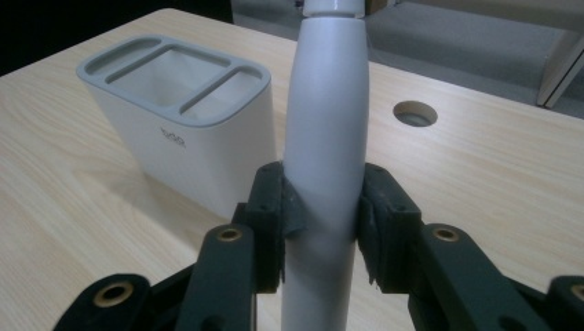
I want to know how far pixel 47,17 is from the camera.
Options: 133.9 centimetres | 82.4 centimetres | 50.7 centimetres
Answer:
82.4 centimetres
Estimate the distance from the camera to pixel 322,287.
Options: 4.3 centimetres | 9.2 centimetres | 2.0 centimetres
Answer:
9.2 centimetres
How much distance separates the camera from pixel 303,226?
Options: 2.2 centimetres | 4.2 centimetres | 8.0 centimetres
Answer:
8.0 centimetres
which is nearer, pixel 324,62 or pixel 221,88
Options: pixel 324,62 | pixel 221,88
Answer:
pixel 324,62
How far does the camera sit from pixel 310,236?
Options: 8.7 centimetres | 18.4 centimetres
Answer:
8.7 centimetres
Estimate the distance that separates pixel 322,287 and pixel 303,226.
Options: 2.5 centimetres | 1.3 centimetres
Answer:
2.5 centimetres
How far away from the viewer does pixel 24,90 sit?
Options: 41.8 centimetres | 89.0 centimetres | 19.7 centimetres | 9.2 centimetres
Answer:
41.8 centimetres
